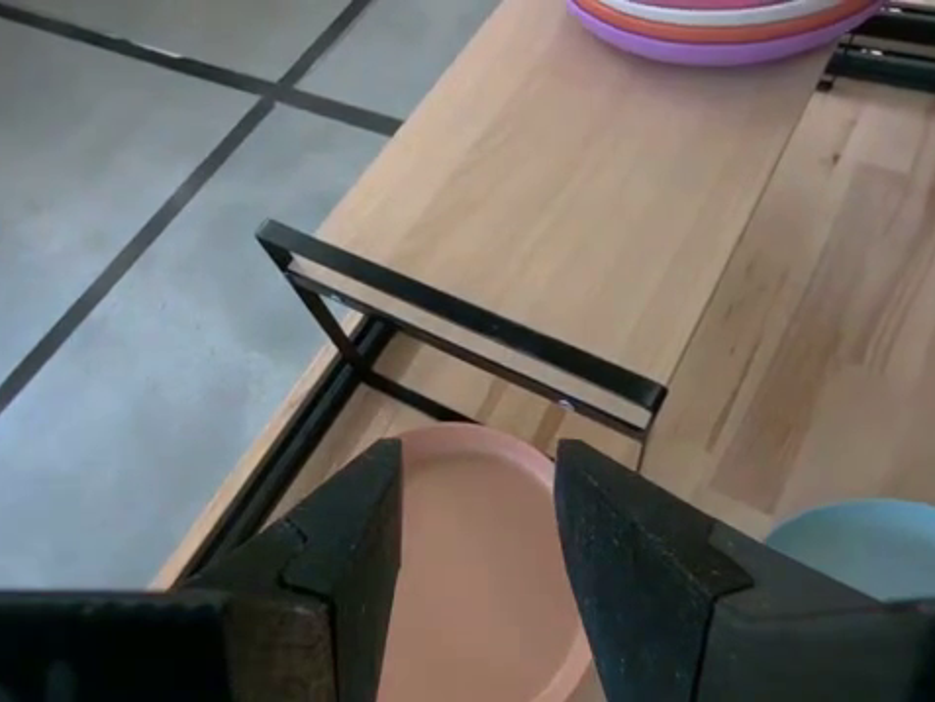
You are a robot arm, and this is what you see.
The approach depth from the fingertips to the plate near <489, 638> is about 0.192 m.
Aligning the claw with the plate near <489, 638> in the tool frame takes 0.024 m to the right and 0.221 m down.
